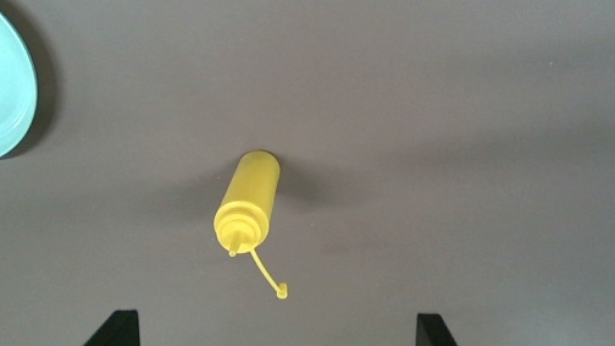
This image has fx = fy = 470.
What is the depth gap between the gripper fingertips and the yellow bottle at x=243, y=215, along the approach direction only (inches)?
9.1 in
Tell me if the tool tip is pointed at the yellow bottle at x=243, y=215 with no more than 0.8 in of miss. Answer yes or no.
no
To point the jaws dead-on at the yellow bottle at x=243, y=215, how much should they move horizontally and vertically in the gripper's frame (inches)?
left: 1.8 in / down: 0.8 in
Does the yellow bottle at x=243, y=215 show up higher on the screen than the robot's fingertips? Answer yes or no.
yes
